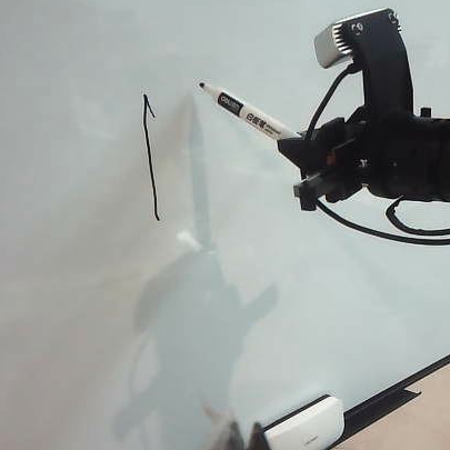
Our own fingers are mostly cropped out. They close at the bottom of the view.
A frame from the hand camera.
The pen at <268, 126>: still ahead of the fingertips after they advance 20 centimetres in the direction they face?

Yep.

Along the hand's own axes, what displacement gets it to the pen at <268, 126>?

1.6 centimetres to the left; 5.1 centimetres down; 38.0 centimetres forward.

